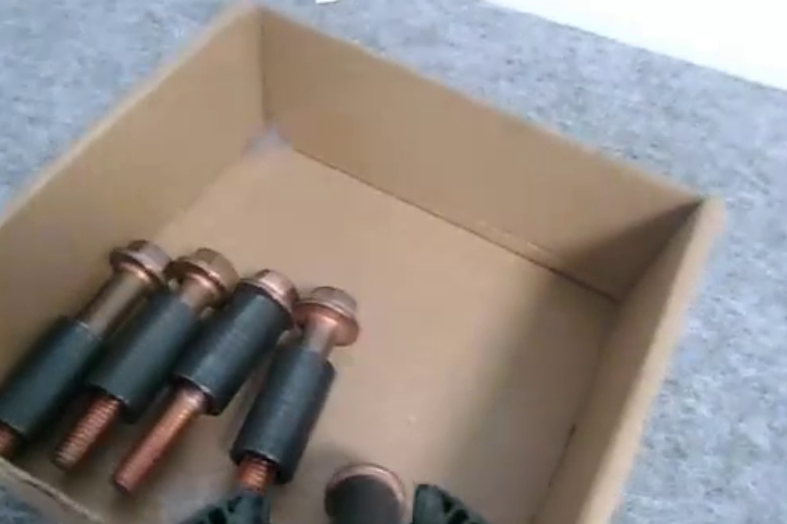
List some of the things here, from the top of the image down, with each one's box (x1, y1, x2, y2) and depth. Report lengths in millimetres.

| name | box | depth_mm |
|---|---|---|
| copper bolt | [76, 240, 170, 336] | 209 |
| copper bolt | [53, 248, 237, 470] | 208 |
| copper bolt | [242, 269, 298, 314] | 206 |
| black cylindrical sleeve | [174, 284, 290, 414] | 197 |
| copper bolt | [293, 287, 358, 357] | 206 |
| black cylindrical sleeve | [88, 291, 201, 419] | 195 |
| black cylindrical sleeve | [231, 344, 335, 483] | 187 |
| copper bolt | [112, 385, 207, 495] | 193 |
| copper bolt | [236, 456, 276, 494] | 184 |

